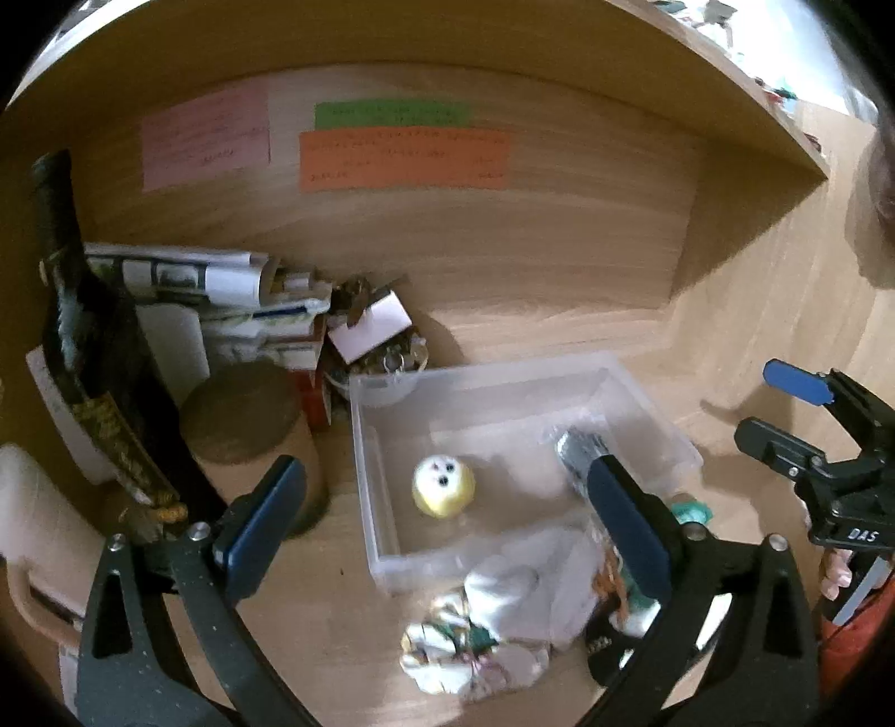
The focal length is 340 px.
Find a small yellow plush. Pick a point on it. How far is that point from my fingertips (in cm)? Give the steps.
Where the fingertips would meet: at (447, 452), depth ≈ 13.1 cm
Small yellow plush: at (442, 480), depth ≈ 23.5 cm
Forward = object depth - fingertip depth = 23.5 - 13.1 = 10.4 cm
Right of the fingertips ≈ -0.4 cm
Down from the fingertips ≈ 4.9 cm
Total distance = sqrt(forward^2 + right^2 + down^2) = sqrt(10.4^2 + (-0.4)^2 + 4.9^2) = 11.5 cm
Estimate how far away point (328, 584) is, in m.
0.196
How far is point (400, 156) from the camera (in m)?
0.277
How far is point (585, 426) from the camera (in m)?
0.337
